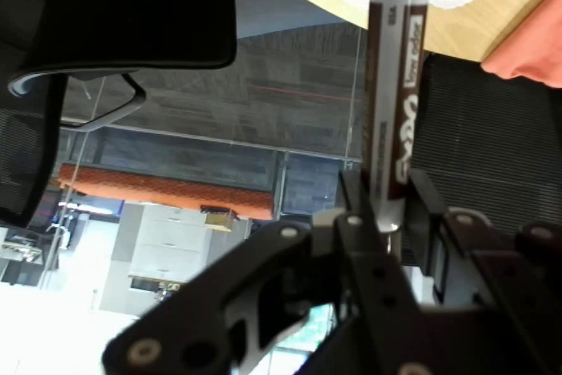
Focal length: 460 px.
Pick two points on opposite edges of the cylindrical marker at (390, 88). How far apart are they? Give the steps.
Physical size ≈ 1.7 cm
Opposite edges: (365, 87), (418, 91)
Size in pixels = √((418 − 365)² + (91 − 87)²) = 53 px
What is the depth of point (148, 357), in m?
0.08
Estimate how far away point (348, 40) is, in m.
2.17
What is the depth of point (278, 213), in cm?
428.4
